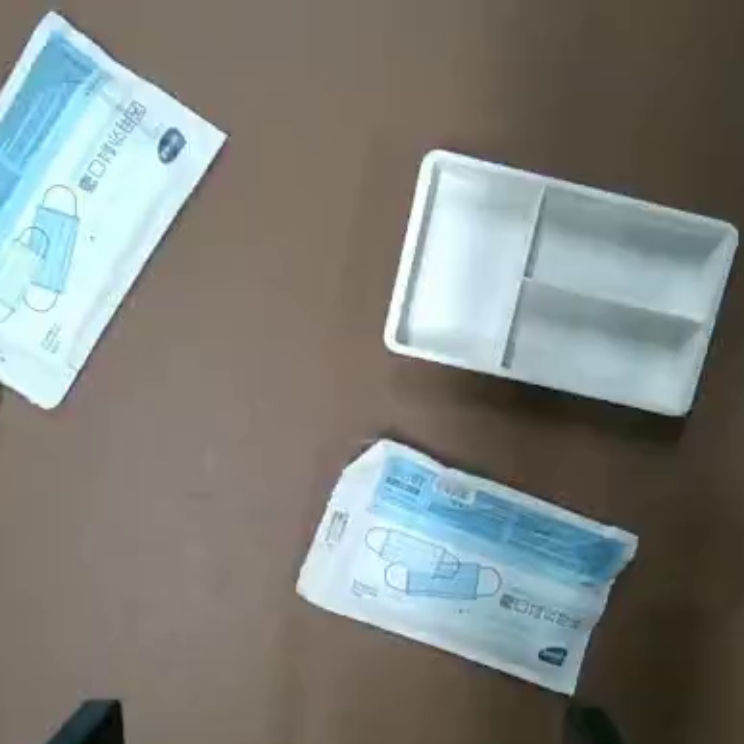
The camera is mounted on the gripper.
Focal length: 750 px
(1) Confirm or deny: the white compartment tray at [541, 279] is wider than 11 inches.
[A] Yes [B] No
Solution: B
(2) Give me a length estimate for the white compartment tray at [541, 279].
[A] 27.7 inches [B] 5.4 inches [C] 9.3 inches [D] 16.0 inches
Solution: C
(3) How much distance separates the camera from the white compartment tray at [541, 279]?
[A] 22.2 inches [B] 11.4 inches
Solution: A
